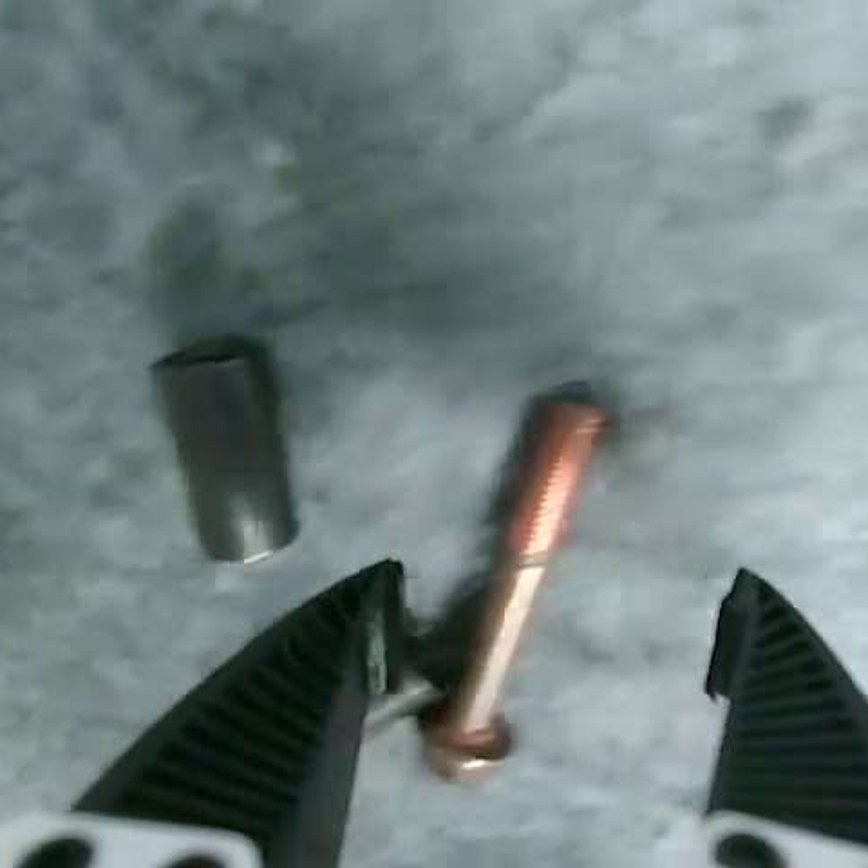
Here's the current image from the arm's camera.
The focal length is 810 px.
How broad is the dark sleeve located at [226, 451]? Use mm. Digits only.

17

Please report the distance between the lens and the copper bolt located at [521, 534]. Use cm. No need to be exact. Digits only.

14

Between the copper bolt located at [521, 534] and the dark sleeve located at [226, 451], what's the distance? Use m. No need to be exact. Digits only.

0.05

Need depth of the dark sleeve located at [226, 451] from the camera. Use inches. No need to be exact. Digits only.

5

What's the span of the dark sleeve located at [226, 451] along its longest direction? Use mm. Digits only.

37

